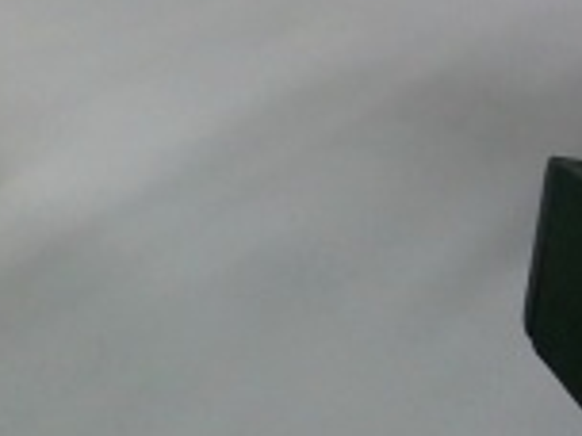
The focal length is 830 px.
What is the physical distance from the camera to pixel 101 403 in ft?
0.713

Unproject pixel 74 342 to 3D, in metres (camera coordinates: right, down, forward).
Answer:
(-0.061, 0.035, 0.230)

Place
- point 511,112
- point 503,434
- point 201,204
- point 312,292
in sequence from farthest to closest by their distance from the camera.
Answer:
point 511,112 → point 201,204 → point 312,292 → point 503,434

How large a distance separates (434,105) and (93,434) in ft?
0.682

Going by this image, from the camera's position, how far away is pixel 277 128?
324 millimetres

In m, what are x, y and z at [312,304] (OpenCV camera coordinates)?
(0.005, 0.026, 0.259)

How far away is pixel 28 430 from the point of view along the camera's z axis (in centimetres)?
20.7

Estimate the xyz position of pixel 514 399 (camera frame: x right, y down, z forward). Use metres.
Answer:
(0.060, 0.050, 0.248)

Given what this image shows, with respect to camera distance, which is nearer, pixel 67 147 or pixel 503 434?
pixel 503 434

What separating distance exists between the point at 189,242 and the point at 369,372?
0.068 meters

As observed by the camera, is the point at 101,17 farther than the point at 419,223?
Yes

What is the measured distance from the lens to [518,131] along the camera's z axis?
1.155 ft

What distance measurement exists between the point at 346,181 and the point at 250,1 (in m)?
0.134

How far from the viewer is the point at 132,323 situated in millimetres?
239

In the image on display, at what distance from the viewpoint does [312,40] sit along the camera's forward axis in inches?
14.92

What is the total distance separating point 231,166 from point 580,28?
0.722 ft

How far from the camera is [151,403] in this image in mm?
221

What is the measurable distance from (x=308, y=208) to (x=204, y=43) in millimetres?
110

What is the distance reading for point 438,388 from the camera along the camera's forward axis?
0.245 metres

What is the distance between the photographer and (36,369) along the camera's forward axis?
8.68 inches

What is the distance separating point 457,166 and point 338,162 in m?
0.046

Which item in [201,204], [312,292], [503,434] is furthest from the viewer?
[201,204]
